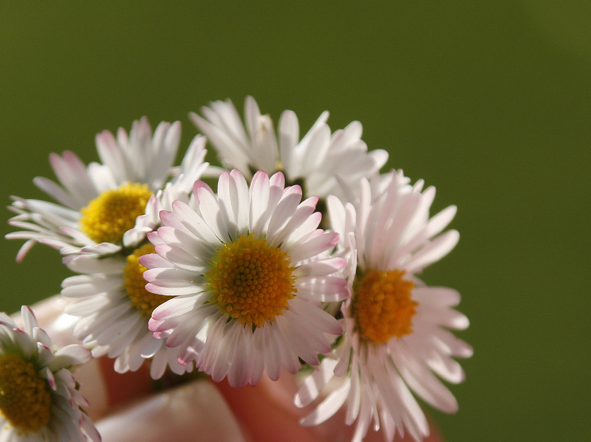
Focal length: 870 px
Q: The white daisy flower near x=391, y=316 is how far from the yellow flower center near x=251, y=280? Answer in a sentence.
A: The yellow flower center near x=251, y=280 and the white daisy flower near x=391, y=316 sit about 0.7 inches from each other.
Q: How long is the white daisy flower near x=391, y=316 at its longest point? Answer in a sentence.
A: The true length of the white daisy flower near x=391, y=316, not its pixel size, is 1.0 inches.
